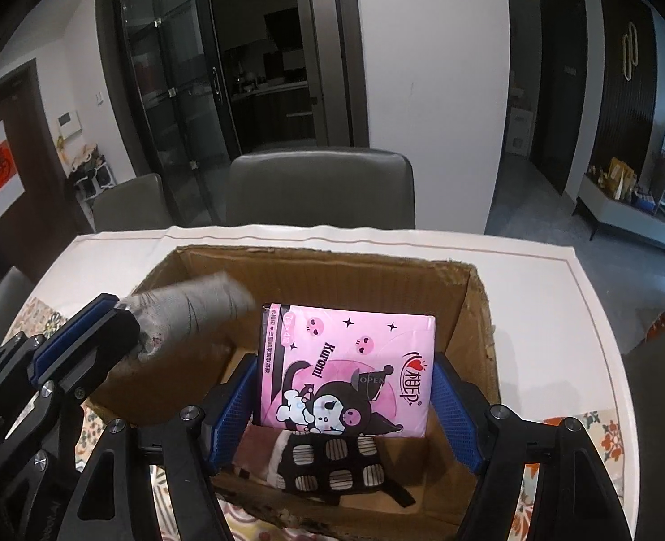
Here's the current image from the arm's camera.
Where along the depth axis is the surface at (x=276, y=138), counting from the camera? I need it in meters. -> 3.083
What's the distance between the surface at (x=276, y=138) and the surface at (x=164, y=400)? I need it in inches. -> 134.6
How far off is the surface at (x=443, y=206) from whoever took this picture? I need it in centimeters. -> 123.0
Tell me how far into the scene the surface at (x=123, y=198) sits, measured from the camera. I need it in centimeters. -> 58.6
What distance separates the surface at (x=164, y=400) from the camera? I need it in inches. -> 7.2
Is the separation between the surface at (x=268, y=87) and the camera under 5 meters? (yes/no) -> yes
